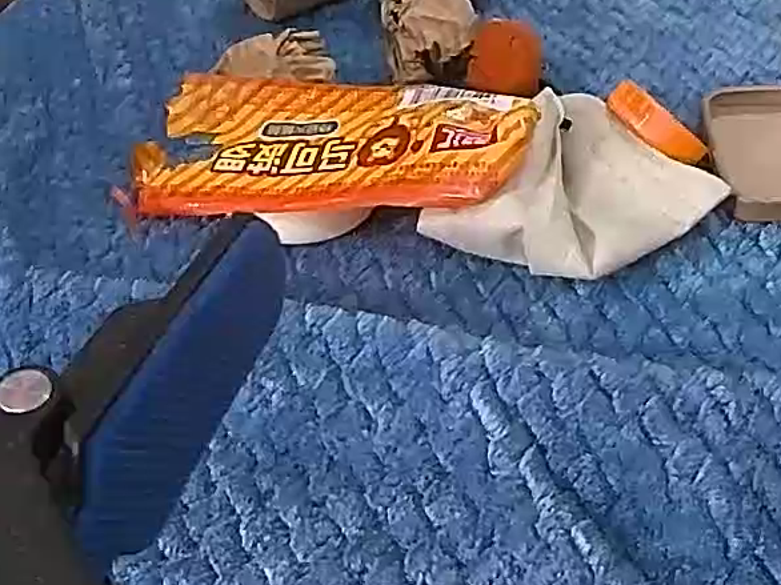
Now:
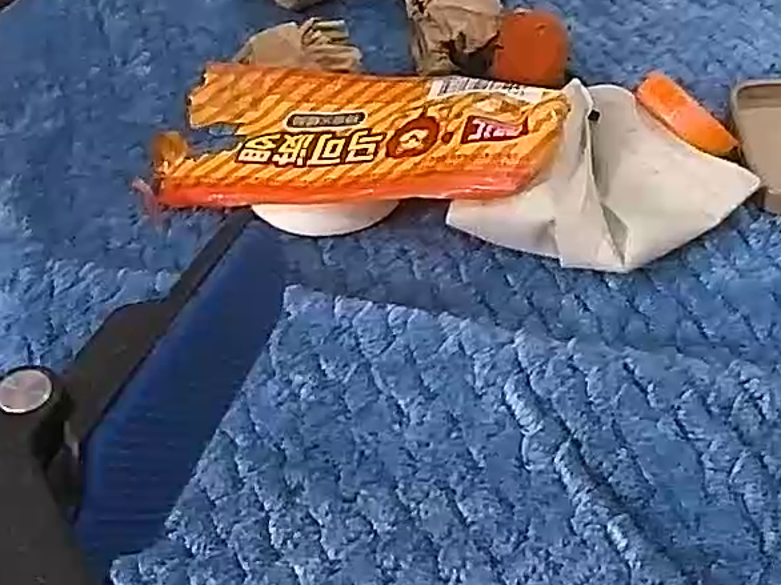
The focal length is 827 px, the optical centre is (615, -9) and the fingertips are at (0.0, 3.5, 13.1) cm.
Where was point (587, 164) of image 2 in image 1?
[557, 172]
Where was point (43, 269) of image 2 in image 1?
[22, 278]
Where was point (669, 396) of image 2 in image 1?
[635, 403]
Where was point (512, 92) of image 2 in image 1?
[483, 101]
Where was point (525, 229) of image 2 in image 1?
[495, 237]
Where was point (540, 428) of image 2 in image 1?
[506, 433]
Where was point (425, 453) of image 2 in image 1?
[393, 458]
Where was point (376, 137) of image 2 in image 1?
[348, 146]
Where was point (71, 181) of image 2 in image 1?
[52, 192]
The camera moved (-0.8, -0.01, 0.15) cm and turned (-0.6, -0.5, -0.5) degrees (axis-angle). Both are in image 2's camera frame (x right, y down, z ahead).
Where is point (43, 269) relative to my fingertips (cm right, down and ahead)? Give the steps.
Same point in image 1: (22, 278)
Lens distortion: too large to triangulate
Depth by eye ≈ 19.9 cm
Right of the camera ≈ -17.7 cm
Down from the camera ≈ 8.6 cm
Offset = (right, down, depth) − fingertips = (-17.7, 8.6, 19.9) − (0.0, 3.5, 13.1) = (-17.7, 5.1, 6.8) cm
Between the fingers? no
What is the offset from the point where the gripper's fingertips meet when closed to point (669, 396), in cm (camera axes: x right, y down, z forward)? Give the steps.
Same point in image 1: (635, 403)
Lens distortion: too large to triangulate
Depth by eye ≈ 19.1 cm
Right of the camera ≈ 1.4 cm
Down from the camera ≈ 10.3 cm
Offset = (right, down, depth) − fingertips = (1.4, 10.3, 19.1) − (0.0, 3.5, 13.1) = (1.4, 6.8, 6.0) cm
Between the fingers? no
